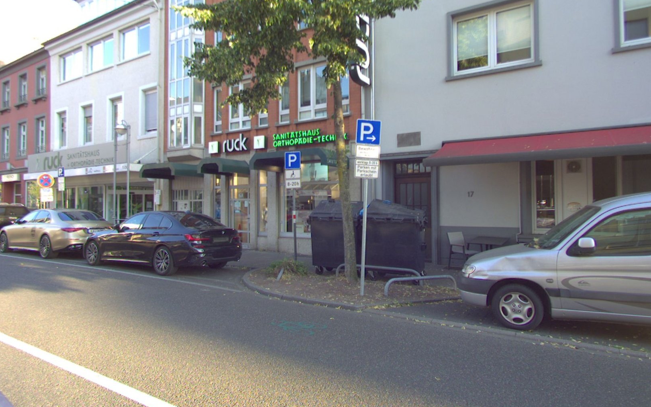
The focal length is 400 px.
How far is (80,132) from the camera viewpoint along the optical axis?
19163 millimetres

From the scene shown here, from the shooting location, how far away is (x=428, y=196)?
10.7 meters

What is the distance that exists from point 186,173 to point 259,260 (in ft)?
15.3

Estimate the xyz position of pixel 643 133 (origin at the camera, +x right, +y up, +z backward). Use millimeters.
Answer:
(5707, 1236, -7472)

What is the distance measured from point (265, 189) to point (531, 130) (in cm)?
811

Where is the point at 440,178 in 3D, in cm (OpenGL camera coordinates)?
(288, 60, -1021)

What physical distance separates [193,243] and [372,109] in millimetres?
6001

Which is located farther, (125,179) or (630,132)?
(125,179)

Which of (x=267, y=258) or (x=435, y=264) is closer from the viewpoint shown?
(x=435, y=264)

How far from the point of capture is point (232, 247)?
9186 mm

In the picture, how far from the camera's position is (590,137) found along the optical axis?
7.93 m

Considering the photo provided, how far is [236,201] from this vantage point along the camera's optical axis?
13.9m

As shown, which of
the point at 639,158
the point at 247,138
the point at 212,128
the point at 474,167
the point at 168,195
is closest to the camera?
the point at 639,158

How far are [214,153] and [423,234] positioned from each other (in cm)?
874

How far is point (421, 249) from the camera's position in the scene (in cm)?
795

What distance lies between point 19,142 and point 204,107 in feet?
52.5

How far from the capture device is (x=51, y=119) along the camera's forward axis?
20.6 meters

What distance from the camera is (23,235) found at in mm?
12438

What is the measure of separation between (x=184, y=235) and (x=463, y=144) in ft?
21.7

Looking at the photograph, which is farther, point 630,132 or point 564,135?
point 564,135

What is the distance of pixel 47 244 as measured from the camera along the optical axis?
11567 mm

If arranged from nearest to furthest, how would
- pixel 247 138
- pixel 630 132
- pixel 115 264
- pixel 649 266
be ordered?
pixel 649 266
pixel 630 132
pixel 115 264
pixel 247 138

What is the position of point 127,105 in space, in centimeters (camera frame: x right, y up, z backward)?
(-867, 419, -1709)
